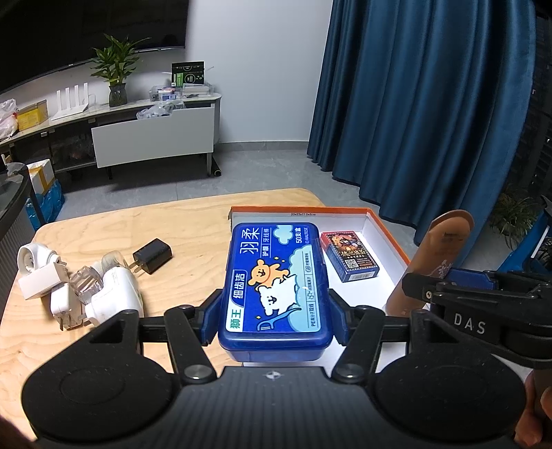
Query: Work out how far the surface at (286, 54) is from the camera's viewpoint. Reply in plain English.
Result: It's about 54.8 inches away.
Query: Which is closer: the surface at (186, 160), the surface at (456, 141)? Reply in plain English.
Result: The surface at (456, 141) is closer.
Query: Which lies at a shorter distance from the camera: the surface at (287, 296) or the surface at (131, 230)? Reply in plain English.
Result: It looks like the surface at (287, 296) is nearer.
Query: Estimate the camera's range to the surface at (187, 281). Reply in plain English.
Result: The depth is 12.5 inches.
